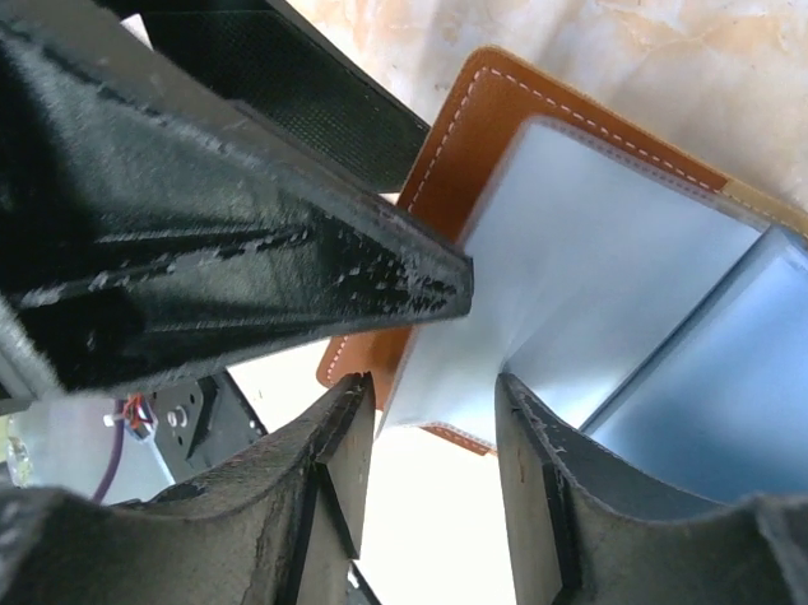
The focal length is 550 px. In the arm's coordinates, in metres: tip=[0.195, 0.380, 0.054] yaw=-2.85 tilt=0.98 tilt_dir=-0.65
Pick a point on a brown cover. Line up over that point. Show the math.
Brown cover: pixel (502, 94)
Where the gripper would land: (430, 385)
Gap right in the image ≈ 0.035 m
Gap up in the image ≈ 0.067 m
Image right, in the arm's axes = (cos(yaw), sin(yaw)) = (cos(-2.85), sin(-2.85)) = (-0.958, -0.287)
Image up, in the arm's axes = (-sin(yaw), cos(yaw)) = (0.287, -0.958)
Move = gap right × image right + gap up × image up = 0.035 × (-0.958, -0.287) + 0.067 × (0.287, -0.958) = (-0.014, -0.074) m
New position = tip + move = (0.195, 0.380) + (-0.014, -0.074) = (0.181, 0.306) m
Length of the move = √((-0.014)² + (-0.074)²) = 0.075 m
Lined up before the move (within 0.02 m)? 0.075 ≥ 0.02, so no
